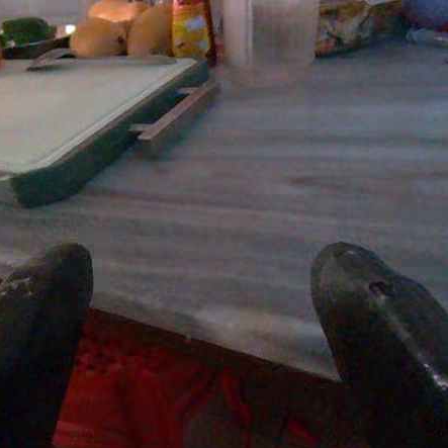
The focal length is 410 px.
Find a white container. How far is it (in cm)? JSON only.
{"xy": [270, 34], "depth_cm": 37.2}
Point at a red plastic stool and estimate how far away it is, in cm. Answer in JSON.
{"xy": [132, 396], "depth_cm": 45.2}
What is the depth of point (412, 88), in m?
0.34
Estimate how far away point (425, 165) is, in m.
0.23
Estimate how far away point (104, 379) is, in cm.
45.0
